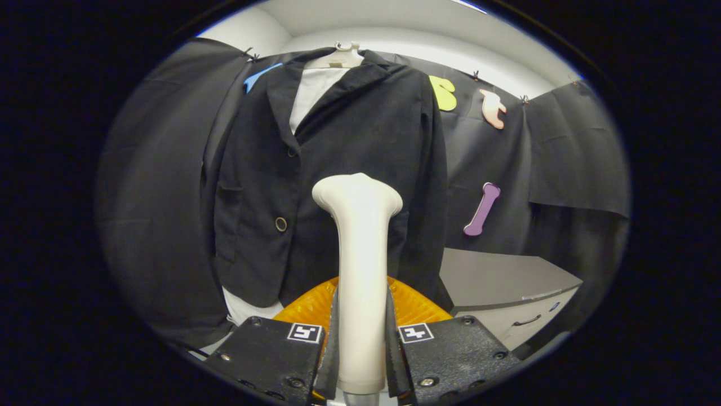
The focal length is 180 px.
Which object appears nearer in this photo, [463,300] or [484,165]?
[463,300]

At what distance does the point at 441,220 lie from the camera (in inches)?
11.01

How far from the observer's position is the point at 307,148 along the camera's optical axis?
0.252 m

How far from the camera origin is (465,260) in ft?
1.284

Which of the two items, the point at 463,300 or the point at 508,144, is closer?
the point at 463,300

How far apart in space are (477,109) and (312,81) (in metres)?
0.822

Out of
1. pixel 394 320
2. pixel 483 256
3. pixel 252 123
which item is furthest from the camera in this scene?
pixel 483 256

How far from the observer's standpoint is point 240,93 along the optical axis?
23.67 inches

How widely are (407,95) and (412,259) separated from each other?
0.329m

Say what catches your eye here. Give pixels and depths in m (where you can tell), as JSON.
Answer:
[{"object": "dark drawer handle", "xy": [527, 322]}, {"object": "grey cabinet", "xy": [507, 287]}, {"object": "white shirt", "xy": [312, 89], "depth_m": 0.262}, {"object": "black jacket", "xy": [338, 170], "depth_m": 0.249}, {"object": "cream garment steamer", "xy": [360, 271], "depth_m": 0.111}, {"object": "pale hanger", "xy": [341, 56]}]

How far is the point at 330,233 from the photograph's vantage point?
248 millimetres

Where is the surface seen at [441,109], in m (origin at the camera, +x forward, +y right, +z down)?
(0.667, 0.350, -0.507)

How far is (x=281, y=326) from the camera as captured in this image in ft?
0.187

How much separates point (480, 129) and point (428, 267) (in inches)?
31.89

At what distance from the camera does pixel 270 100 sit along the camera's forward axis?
0.733 feet

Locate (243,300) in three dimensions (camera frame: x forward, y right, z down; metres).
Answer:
(0.239, -0.237, 0.210)

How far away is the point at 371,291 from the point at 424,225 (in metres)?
0.206

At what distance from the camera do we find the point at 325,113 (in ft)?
0.826
